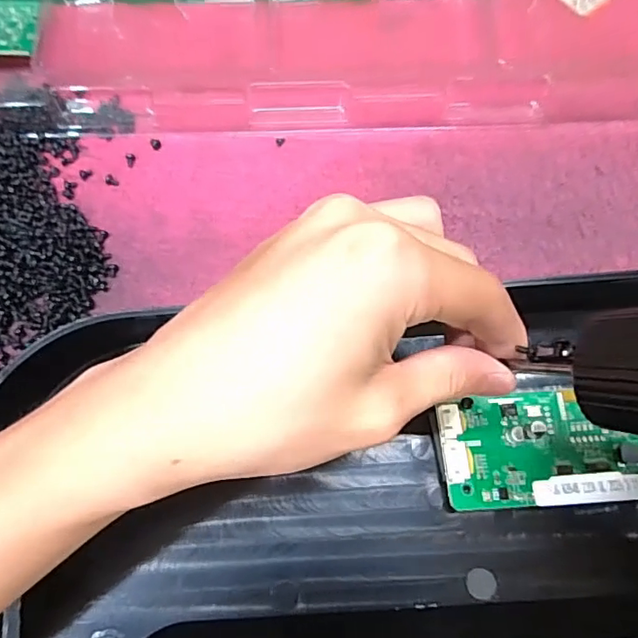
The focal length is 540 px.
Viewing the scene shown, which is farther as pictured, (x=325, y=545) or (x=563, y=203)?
(x=563, y=203)

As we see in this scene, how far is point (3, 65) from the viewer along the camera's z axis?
0.956 ft

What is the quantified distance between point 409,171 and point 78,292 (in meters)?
0.177

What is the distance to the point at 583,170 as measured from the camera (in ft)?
0.952

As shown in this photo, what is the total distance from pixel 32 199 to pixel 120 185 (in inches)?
1.74

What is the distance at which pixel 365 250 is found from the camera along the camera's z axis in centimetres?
13.7

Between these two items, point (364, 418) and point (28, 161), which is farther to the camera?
point (28, 161)

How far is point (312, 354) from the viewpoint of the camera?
14.0 centimetres

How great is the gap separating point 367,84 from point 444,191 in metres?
0.072

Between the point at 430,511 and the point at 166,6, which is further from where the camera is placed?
the point at 166,6

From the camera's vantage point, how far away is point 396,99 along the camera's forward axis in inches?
11.50

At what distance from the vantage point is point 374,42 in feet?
0.994

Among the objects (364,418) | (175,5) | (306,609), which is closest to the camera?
(364,418)

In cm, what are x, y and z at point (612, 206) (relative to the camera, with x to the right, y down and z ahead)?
(14.5, -5.5, 28.6)

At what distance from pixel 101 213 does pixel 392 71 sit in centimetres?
17.0

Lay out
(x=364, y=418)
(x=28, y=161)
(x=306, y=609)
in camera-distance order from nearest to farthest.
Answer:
(x=364, y=418)
(x=306, y=609)
(x=28, y=161)

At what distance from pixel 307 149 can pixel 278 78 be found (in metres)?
0.043

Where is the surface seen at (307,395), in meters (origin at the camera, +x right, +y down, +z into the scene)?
(-0.003, 0.021, 0.142)

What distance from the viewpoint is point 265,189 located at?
0.913 feet

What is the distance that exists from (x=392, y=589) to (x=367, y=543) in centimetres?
2.1

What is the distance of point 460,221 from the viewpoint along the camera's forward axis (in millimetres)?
278

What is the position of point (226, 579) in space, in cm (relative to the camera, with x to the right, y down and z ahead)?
(-4.0, 11.1, 21.9)

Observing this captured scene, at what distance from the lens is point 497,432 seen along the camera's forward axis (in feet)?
0.772
